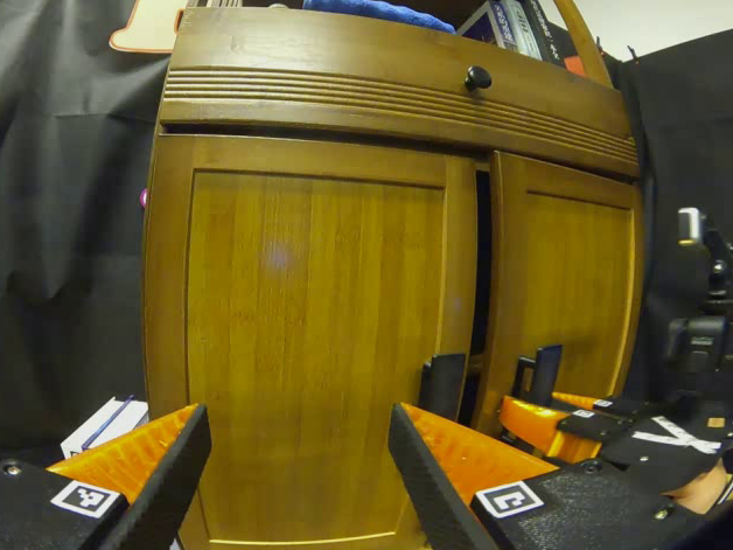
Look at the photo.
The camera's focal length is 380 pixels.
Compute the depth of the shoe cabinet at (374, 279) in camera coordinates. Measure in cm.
30.4 cm, roughly.
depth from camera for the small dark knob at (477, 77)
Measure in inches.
The depth is 11.6 in.
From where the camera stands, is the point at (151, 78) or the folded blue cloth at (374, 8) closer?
The folded blue cloth at (374, 8), by the look of it.
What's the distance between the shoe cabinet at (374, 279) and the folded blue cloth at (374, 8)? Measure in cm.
Looks like 32.3 cm.
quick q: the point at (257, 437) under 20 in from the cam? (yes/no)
Yes.
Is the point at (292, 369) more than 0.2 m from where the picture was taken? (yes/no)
Yes.
